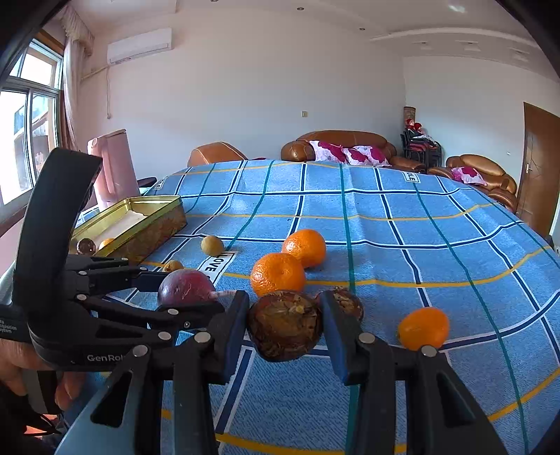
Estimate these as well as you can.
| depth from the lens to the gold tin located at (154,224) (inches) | 11 |
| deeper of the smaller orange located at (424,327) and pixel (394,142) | pixel (394,142) |
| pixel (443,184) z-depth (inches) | 14 |
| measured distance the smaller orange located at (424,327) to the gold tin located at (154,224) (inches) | 14 |
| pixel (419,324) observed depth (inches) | 5 |
